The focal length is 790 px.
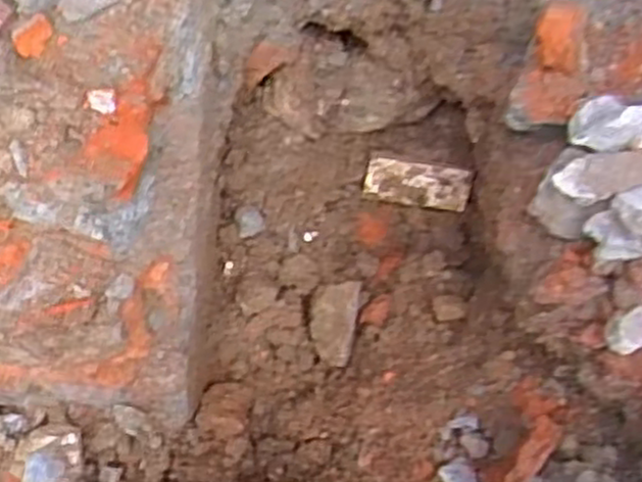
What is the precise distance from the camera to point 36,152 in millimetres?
418

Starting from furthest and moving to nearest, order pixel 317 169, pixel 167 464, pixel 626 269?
pixel 317 169 > pixel 167 464 > pixel 626 269

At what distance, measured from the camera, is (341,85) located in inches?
22.63

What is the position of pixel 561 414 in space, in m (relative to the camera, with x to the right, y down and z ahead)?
(0.146, 0.105, 0.477)

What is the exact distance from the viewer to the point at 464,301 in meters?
0.585

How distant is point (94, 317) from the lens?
0.456m

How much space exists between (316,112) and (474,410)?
0.768 feet

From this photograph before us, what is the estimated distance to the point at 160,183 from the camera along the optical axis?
478mm

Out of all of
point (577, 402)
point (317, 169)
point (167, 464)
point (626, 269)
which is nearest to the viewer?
point (626, 269)

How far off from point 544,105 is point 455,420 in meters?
0.209

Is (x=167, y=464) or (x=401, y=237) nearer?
(x=167, y=464)

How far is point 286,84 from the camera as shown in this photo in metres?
0.562

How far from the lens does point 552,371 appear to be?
0.493 m

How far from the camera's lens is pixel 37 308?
0.456 meters

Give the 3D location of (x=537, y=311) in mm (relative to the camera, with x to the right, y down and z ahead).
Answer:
(128, 42, 465)

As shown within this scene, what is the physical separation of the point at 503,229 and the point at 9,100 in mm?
299

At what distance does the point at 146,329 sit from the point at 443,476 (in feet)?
0.682

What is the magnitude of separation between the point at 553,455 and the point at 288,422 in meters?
0.173

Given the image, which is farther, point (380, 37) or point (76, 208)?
point (380, 37)

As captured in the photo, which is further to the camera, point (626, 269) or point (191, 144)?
point (191, 144)

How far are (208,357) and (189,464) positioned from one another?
0.075 m

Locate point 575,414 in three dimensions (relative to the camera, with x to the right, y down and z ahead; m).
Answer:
(0.153, 0.104, 0.473)

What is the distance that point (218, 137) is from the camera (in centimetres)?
51.6
